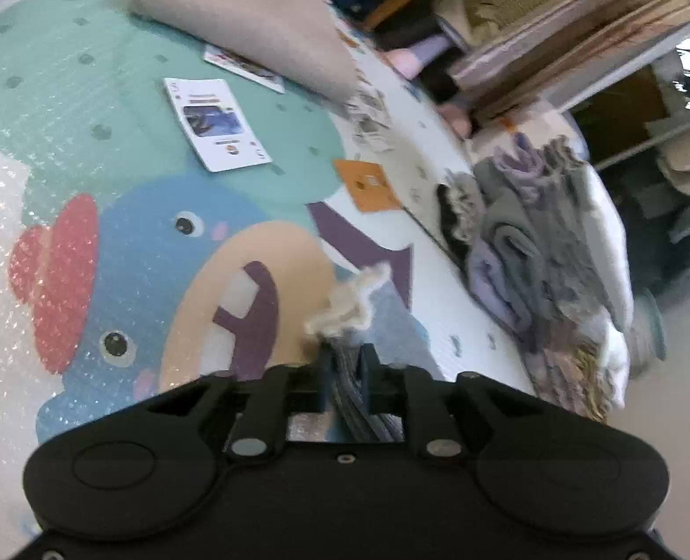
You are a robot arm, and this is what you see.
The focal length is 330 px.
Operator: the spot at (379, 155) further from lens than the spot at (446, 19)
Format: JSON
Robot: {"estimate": false}
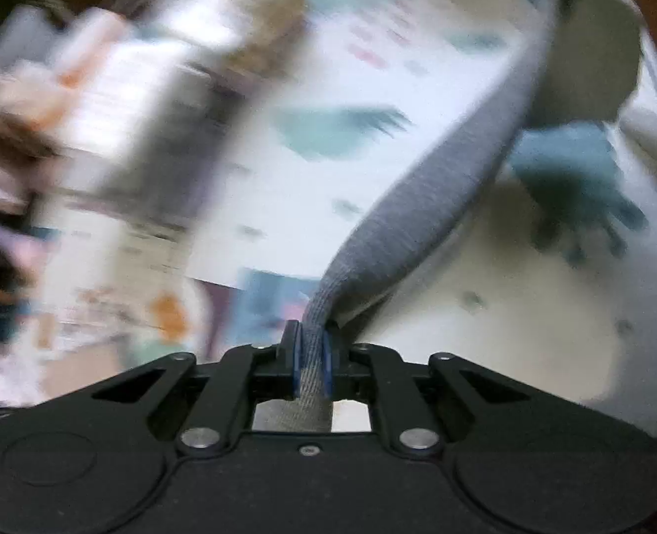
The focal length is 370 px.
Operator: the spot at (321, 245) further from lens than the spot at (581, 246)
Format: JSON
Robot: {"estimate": true}
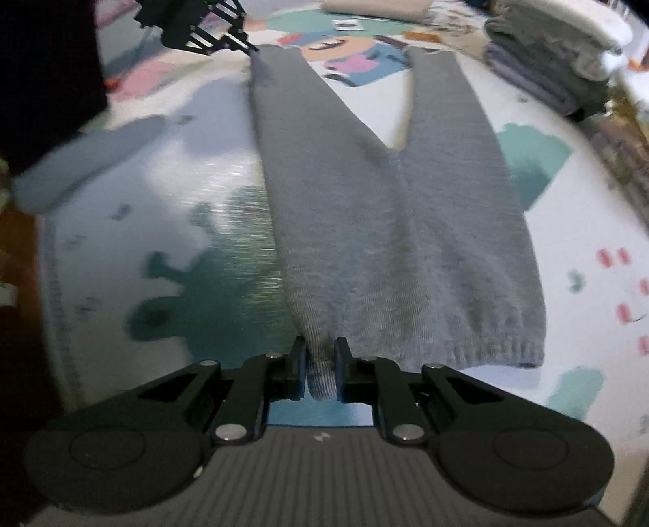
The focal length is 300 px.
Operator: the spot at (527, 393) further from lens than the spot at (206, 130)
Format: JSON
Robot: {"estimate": false}
